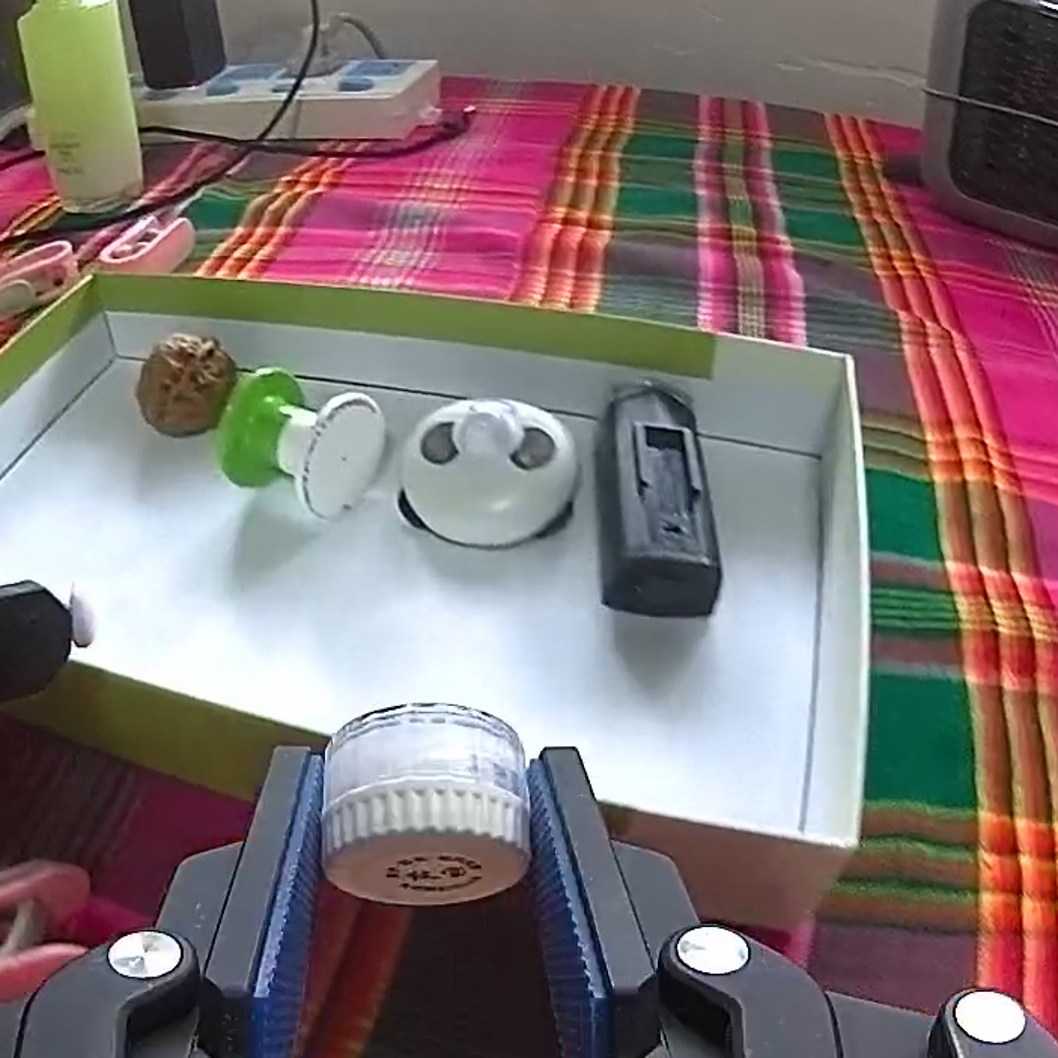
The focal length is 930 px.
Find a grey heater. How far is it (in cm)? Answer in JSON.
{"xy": [1043, 95], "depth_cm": 30.0}
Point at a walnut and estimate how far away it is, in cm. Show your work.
Location: (182, 387)
Edge pixels: (163, 432), (205, 337)
Apparent span = √((205 − 163)² + (432 − 337)²) = 104 px
True span ≈ 3.0 cm
Depth = focal length × true span ÷ apparent span = 930 × 3.0 ÷ 104 = 26.8 cm
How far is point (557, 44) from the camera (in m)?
0.568
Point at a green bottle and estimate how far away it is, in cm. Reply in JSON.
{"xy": [83, 109], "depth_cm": 38.5}
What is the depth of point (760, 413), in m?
0.241
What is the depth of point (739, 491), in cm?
23.7
